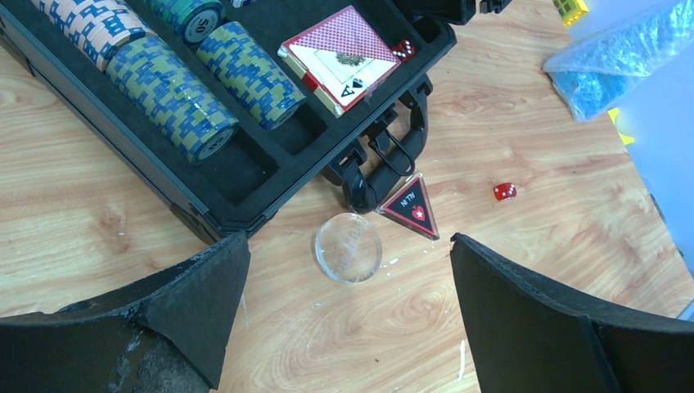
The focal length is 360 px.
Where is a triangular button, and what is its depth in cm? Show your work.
Location: (406, 208)
Endpoints: (398, 191), (439, 237)
Size in pixels = √((439 − 398)² + (237 − 191)²) = 62 px
Physical size ≈ 5.9 cm
Depth = focal length × physical size ÷ size in pixels = 360 × 5.9 ÷ 62 = 34.3 cm
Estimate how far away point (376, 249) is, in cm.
29.8
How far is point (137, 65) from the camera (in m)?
0.19
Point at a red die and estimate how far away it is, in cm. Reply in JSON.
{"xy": [504, 190], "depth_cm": 39.8}
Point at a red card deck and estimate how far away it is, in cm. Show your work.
Location: (338, 55)
Endpoints: (312, 27), (370, 91)
Size in pixels = √((370 − 312)² + (91 − 27)²) = 86 px
Physical size ≈ 6.5 cm
Depth = focal length × physical size ÷ size in pixels = 360 × 6.5 ÷ 86 = 27.2 cm
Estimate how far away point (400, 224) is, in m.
0.33
